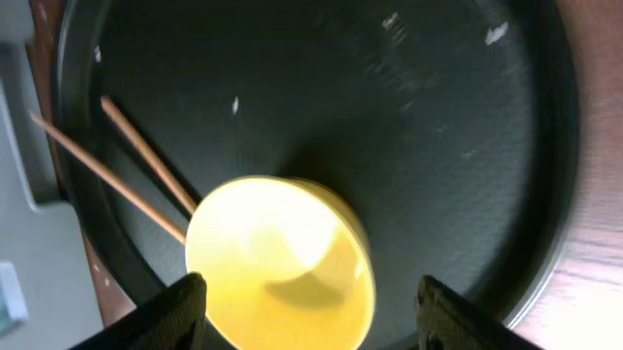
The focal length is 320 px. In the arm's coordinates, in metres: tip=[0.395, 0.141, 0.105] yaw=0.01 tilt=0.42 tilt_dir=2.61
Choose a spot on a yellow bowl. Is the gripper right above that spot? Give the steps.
Yellow bowl: pixel (277, 242)
Where the gripper would land: (373, 195)
Error right in the image ≈ -0.064 m
Error up in the image ≈ -0.040 m
Image right, in the arm's axes = (cos(yaw), sin(yaw)) = (cos(0.01), sin(0.01)) = (1.000, 0.010)
Image up, in the arm's axes = (-sin(yaw), cos(yaw)) = (-0.010, 1.000)
Move = error right × image right + error up × image up = -0.064 × (1.000, 0.010) + (-0.040) × (-0.010, 1.000) = (-0.064, -0.041) m
Goal = tip + move = (0.395, 0.141) + (-0.064, -0.041) = (0.331, 0.100) m
Length of the move = √((-0.064)² + (-0.041)²) = 0.076 m
Lined up (within 0.02 m)? 0.076 ≥ 0.02, so no
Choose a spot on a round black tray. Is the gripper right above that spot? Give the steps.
Round black tray: pixel (396, 100)
Where the gripper would land: (373, 195)
Error right in the image ≈ 0.011 m
Error up in the image ≈ 0.057 m
Image right, in the arm's axes = (cos(yaw), sin(yaw)) = (cos(0.01), sin(0.01)) = (1.000, 0.010)
Image up, in the arm's axes = (-sin(yaw), cos(yaw)) = (-0.010, 1.000)
Move = error right × image right + error up × image up = 0.011 × (1.000, 0.010) + 0.057 × (-0.010, 1.000) = (0.010, 0.057) m
Goal = tip + move = (0.395, 0.141) + (0.010, 0.057) = (0.405, 0.198) m
Length of the move = √(0.010² + 0.057²) = 0.058 m
Lined up (within 0.02 m)? 0.058 ≥ 0.02, so no
